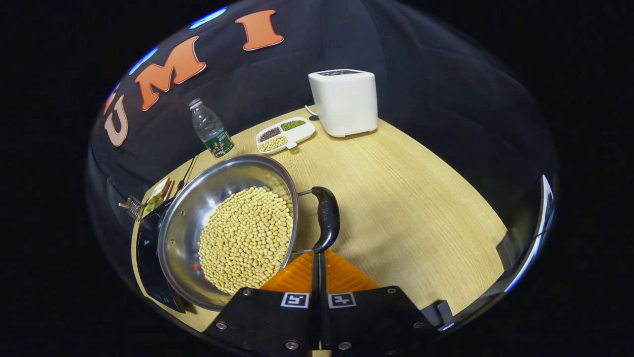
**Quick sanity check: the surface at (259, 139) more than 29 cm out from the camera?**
Yes.

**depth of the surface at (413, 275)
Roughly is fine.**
Maybe 12 cm.

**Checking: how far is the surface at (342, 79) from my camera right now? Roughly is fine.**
The camera is 22 cm from the surface at (342, 79).

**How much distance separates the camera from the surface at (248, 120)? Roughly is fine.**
Maybe 57 cm.

